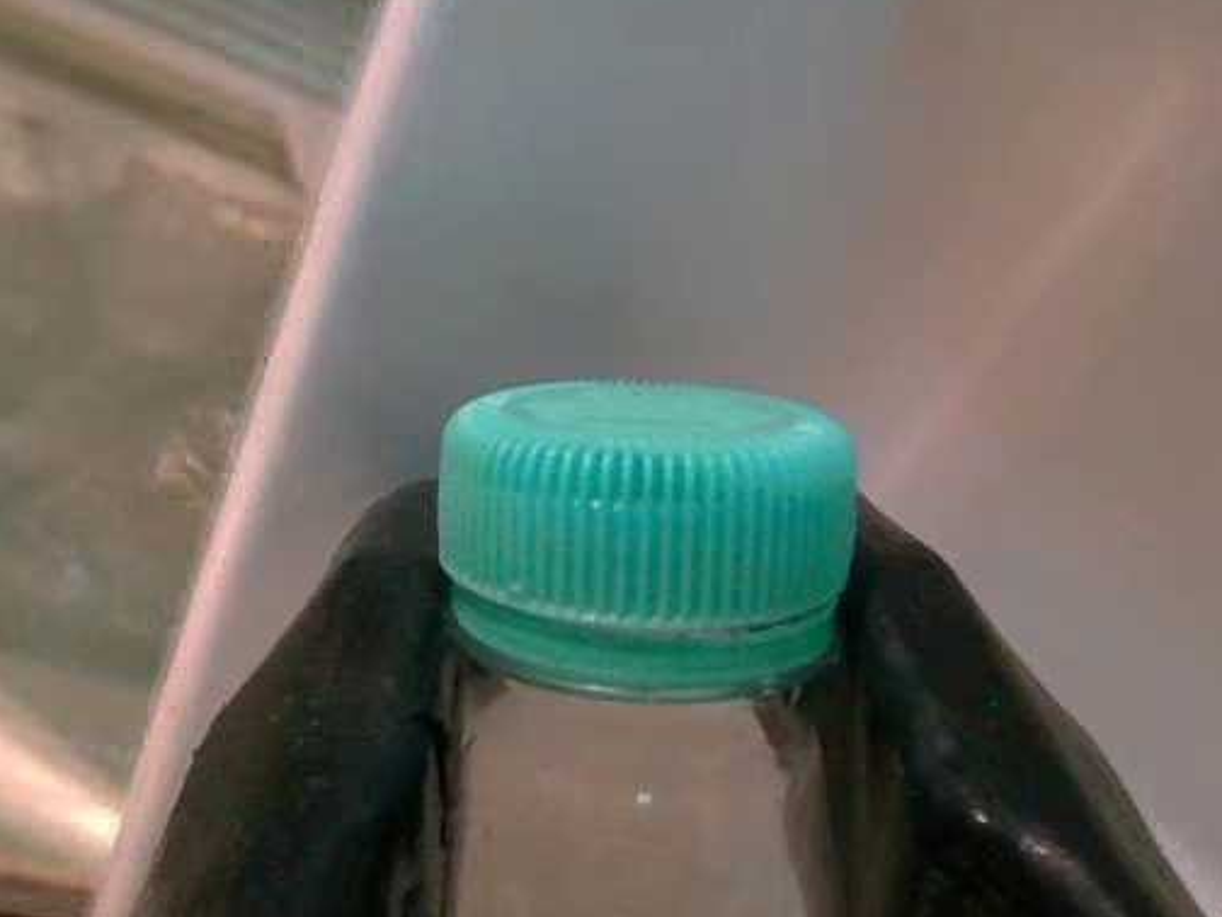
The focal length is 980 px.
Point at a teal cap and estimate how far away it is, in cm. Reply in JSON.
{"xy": [646, 539], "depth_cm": 6.4}
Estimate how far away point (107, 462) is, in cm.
33.7
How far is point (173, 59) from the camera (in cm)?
26.0
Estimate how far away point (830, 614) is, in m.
0.072
